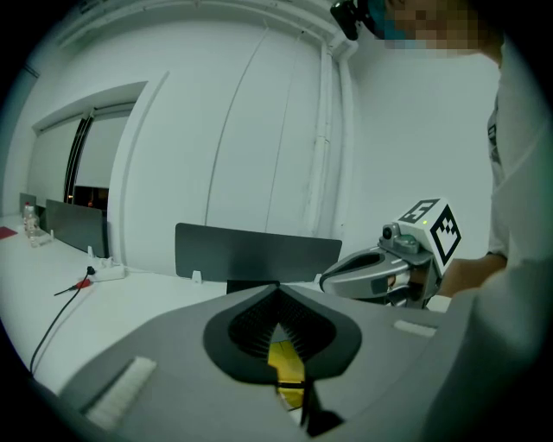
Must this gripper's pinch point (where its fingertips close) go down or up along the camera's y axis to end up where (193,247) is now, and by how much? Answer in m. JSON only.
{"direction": "down", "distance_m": 0.057}

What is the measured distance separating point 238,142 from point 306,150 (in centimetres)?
38.6

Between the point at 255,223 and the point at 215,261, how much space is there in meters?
0.267

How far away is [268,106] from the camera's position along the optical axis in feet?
1.992

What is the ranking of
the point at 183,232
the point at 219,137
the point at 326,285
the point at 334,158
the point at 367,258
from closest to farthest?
the point at 326,285
the point at 367,258
the point at 183,232
the point at 219,137
the point at 334,158

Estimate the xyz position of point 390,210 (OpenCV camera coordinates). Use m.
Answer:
(0.726, -0.062, 0.675)

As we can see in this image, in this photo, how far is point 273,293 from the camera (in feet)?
0.324

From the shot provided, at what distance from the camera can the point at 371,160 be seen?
0.821m

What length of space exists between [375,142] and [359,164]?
9.03 inches

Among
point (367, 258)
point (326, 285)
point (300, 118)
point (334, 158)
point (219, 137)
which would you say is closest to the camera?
point (326, 285)

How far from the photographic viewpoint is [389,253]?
0.455 ft

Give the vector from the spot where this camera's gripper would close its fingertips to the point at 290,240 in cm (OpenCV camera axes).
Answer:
(5.5, 4.0, 47.9)

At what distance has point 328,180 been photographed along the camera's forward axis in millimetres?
771

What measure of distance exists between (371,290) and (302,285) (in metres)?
0.579

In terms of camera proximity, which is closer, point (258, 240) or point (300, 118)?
point (258, 240)

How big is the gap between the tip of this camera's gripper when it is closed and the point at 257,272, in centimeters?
50.1

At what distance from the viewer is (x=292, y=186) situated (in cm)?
70.1

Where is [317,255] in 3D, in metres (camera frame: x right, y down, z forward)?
(0.211, 0.188, 0.649)

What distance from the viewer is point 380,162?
74.9 centimetres

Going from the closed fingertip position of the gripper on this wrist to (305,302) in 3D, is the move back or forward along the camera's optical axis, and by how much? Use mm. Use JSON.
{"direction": "back", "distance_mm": 36}

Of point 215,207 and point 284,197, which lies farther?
point 284,197

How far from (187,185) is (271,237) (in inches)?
18.58

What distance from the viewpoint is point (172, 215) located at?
0.529 metres

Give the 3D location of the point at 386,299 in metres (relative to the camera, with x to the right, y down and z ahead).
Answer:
(0.135, 0.099, 0.117)

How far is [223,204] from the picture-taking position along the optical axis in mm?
605

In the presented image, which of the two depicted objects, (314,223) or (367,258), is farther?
(314,223)

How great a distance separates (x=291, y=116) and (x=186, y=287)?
1.022 m
